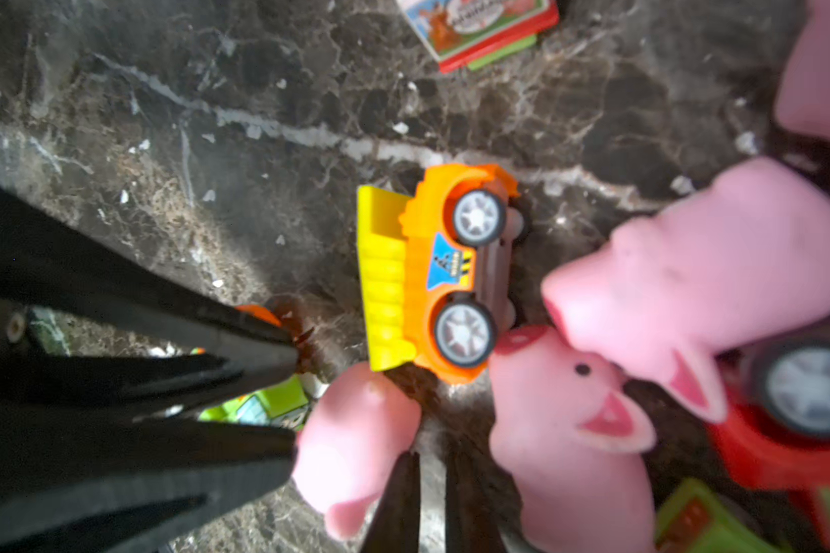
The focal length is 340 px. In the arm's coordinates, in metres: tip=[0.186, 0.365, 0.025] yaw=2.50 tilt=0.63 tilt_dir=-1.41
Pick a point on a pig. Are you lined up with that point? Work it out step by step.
Pig: pixel (753, 258)
Where the gripper would land if lowered vertically: (446, 443)
Gap right in the picture ≈ 0.062 m
Gap up in the picture ≈ 0.055 m
Picture right, in the arm's axes = (cos(yaw), sin(yaw)) = (cos(2.50), sin(2.50)) = (-0.801, 0.598)
Picture up, in the arm's axes = (-sin(yaw), cos(yaw)) = (-0.598, -0.801)
Move = gap right × picture right + gap up × picture up = 0.062 × (-0.801, 0.598) + 0.055 × (-0.598, -0.801) = (-0.083, -0.007) m
Target = tip + move = (0.186, 0.365) + (-0.083, -0.007) = (0.103, 0.358) m
Length of the move = √((-0.083)² + (-0.007)²) = 0.083 m
Lined up (within 0.02 m)? 0.083 ≥ 0.02, so no
